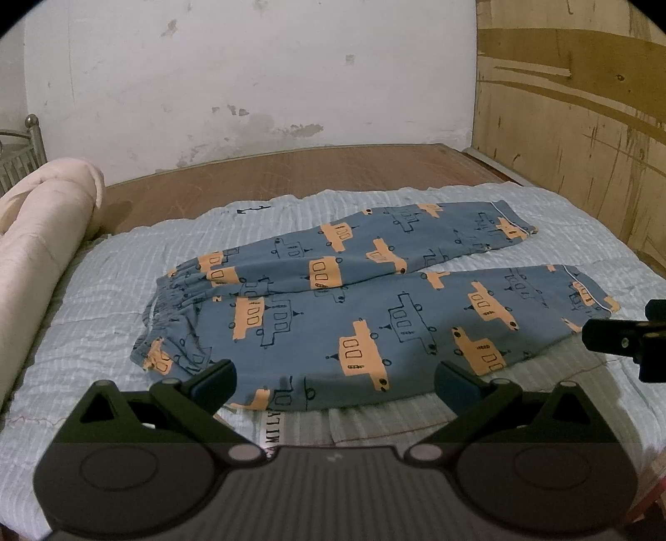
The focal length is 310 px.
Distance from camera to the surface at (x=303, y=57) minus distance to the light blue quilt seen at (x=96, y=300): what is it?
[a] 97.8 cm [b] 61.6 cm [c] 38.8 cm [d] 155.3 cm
b
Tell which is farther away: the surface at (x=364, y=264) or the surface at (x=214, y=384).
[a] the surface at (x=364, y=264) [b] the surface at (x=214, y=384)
a
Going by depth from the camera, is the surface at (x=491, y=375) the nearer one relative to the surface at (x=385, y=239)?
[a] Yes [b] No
a
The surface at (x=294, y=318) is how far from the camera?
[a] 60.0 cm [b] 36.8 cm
b
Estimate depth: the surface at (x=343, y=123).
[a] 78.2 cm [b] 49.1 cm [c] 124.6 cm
c
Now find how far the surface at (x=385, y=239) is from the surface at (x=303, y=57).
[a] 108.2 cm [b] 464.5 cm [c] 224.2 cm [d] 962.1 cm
a
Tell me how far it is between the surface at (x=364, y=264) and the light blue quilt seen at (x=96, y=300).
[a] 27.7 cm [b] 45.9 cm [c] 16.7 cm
b
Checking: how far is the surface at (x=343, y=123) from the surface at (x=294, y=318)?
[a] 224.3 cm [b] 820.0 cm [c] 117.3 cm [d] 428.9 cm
c
